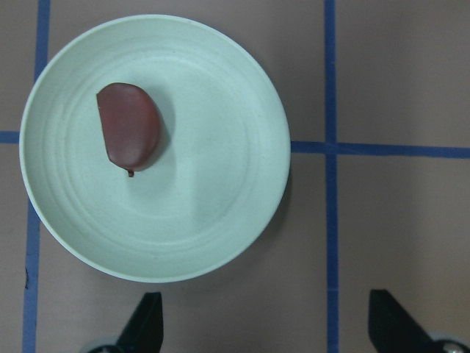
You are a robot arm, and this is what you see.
- For a straight-on approach to the reddish-brown bun, what lateral and vertical repositioning does the gripper need first?
- 3.4 in left; 3.1 in up.
- For a straight-on approach to the pale green plate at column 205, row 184, what lateral and vertical repositioning does the gripper need first?
- 1.5 in left; 1.6 in up.
- How far ahead along the tool axis is the pale green plate from the TCP?
- About 4.7 in.
